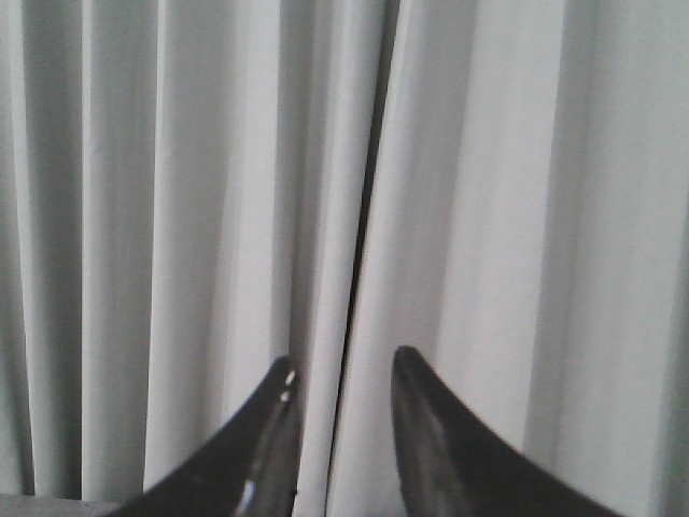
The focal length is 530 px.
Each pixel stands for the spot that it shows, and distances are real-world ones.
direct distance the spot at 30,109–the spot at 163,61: 183 mm.
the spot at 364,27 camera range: 600 mm.
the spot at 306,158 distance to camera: 651 mm.
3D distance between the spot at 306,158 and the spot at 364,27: 163 mm.
